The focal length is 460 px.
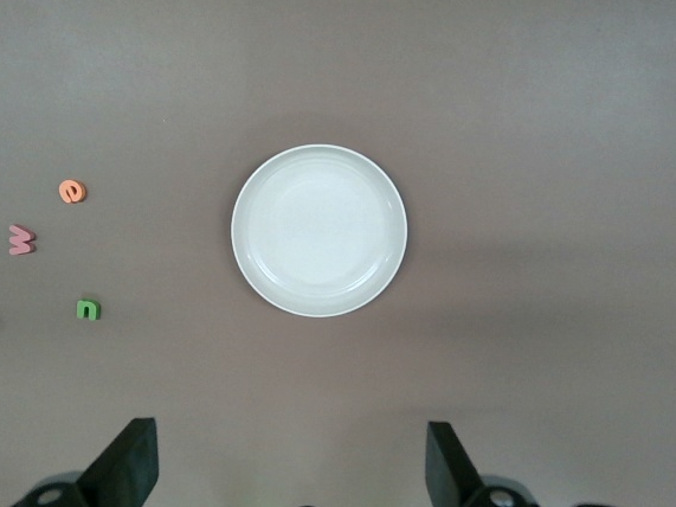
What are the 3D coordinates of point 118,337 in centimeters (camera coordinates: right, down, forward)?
(-27.5, 10.5, 56.3)

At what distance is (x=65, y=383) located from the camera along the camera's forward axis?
0.576 m

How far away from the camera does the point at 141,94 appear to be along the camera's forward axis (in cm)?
49.5

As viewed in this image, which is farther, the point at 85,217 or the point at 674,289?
the point at 674,289

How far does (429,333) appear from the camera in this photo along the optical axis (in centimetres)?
57.9

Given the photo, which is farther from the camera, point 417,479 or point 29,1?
point 417,479

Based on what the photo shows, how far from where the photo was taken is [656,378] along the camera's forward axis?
1.998 feet

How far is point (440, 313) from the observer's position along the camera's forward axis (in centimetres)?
57.3

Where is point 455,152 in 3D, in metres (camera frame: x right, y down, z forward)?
(0.133, -0.115, 0.526)

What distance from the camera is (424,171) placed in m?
0.530

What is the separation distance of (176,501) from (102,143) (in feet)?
1.610

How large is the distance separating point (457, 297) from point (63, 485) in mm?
508

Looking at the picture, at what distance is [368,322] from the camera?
572 mm

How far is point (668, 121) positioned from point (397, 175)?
0.313m

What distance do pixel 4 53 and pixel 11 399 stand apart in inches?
16.63

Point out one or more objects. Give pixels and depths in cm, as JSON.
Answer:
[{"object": "beige plate", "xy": [320, 230], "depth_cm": 53.8}]

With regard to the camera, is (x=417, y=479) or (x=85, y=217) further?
(x=417, y=479)

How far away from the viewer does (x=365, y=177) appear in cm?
51.5
